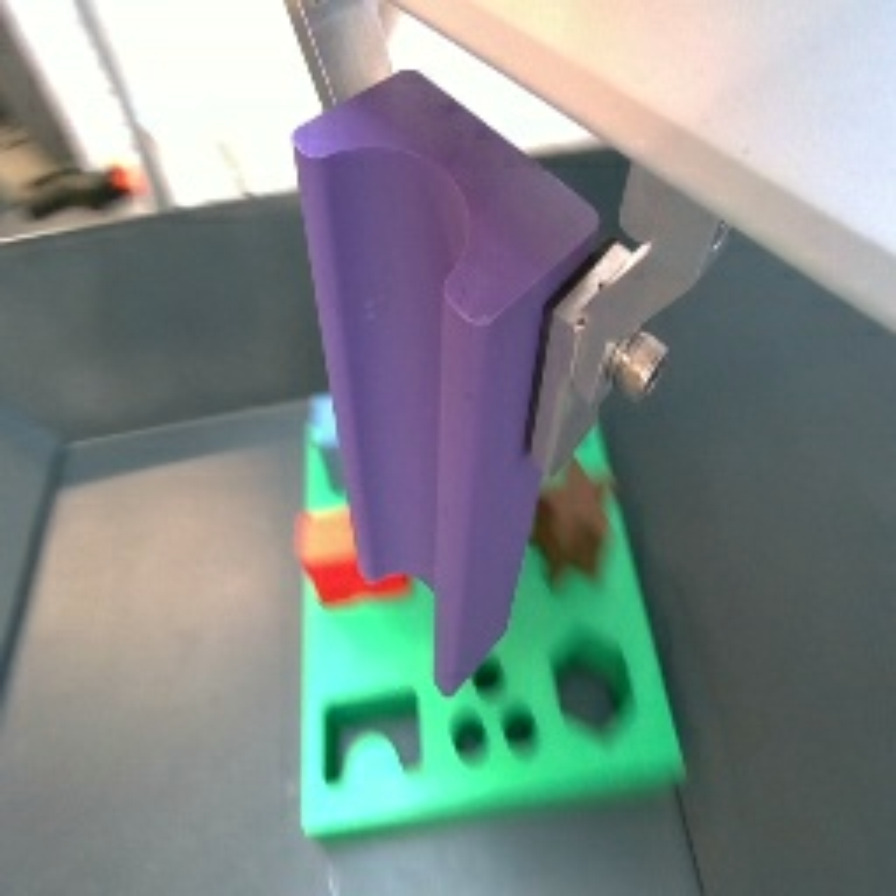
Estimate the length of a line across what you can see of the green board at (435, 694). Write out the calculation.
True size ≈ 22.7 cm
Opposite edges: (303, 728), (650, 641)
Apparent size = √((650 - 303)² + (728 - 641)²) = 358 px
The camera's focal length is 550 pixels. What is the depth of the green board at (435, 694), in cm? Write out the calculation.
Distance = focal length × true size / apparent size = 550 × 22.7 / 358 = 34.9 cm
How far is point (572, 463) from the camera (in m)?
0.358
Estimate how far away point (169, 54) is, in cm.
43.9
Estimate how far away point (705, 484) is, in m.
0.385
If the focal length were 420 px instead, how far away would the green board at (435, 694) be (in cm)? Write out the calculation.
Distance = focal length × true size / apparent size = 420 × 22.7 / 358 = 26.6 cm
